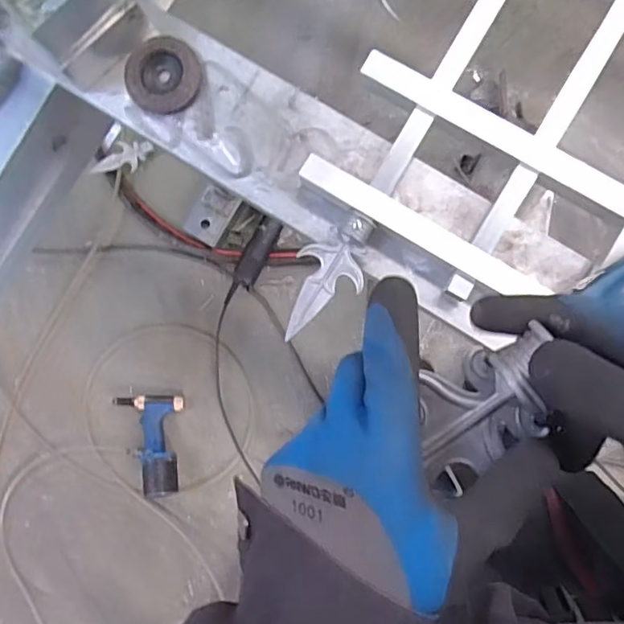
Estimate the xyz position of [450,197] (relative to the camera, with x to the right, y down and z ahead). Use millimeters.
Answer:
(165, -136, 685)

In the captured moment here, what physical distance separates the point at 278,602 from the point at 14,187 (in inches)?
30.66

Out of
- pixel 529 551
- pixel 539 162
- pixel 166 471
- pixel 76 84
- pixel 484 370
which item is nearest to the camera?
pixel 484 370

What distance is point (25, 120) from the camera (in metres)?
0.795

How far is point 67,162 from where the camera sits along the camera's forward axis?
89.7 centimetres

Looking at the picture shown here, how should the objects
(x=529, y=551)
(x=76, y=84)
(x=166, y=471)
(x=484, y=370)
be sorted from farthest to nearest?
(x=166, y=471) → (x=76, y=84) → (x=529, y=551) → (x=484, y=370)

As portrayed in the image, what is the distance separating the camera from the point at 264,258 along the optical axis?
4.368 ft

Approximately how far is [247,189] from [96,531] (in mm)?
1046

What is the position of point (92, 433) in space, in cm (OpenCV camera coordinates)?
(-52.2, 29.0, 137.0)

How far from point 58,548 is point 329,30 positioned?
4.589 ft

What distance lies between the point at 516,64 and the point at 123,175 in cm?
95.7

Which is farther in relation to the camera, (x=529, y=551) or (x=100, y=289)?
(x=100, y=289)

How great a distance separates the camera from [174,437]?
1371 millimetres

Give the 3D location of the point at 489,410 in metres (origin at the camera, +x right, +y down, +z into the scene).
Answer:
(0.085, 0.047, 0.275)

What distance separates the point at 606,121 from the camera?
1.336m

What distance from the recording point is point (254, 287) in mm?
1345

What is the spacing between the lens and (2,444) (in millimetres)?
1385

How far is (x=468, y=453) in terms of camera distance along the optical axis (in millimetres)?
281

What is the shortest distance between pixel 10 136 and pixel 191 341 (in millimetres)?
669

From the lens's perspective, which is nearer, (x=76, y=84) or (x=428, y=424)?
(x=428, y=424)

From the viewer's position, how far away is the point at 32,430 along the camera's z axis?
1.389 meters

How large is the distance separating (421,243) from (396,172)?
0.300ft

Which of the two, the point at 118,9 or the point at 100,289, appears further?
the point at 100,289
